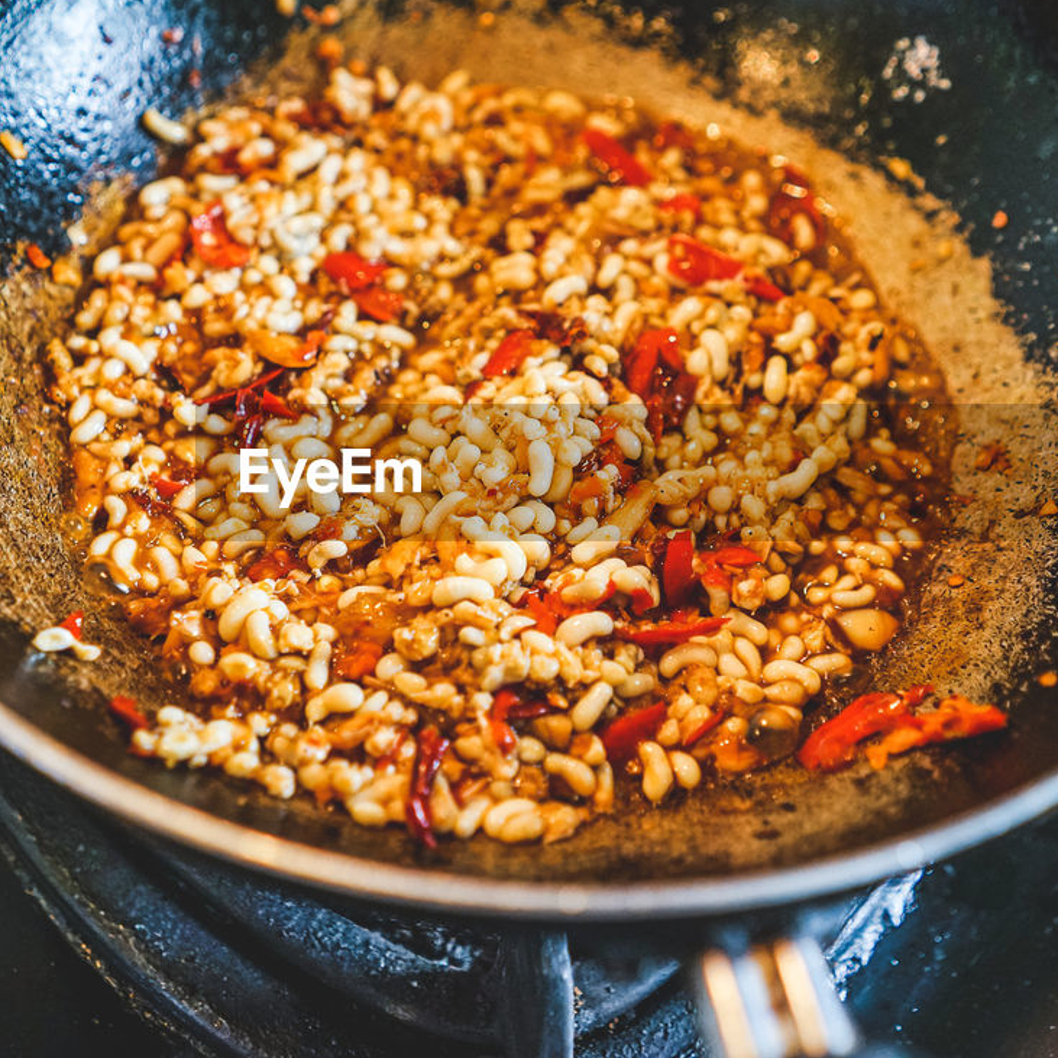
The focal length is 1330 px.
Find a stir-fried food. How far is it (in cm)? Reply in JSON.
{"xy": [491, 459], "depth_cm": 29.7}
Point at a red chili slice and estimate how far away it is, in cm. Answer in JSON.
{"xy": [937, 727], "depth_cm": 24.0}
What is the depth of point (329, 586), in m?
0.28
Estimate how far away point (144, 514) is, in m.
0.29
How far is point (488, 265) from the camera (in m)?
0.35
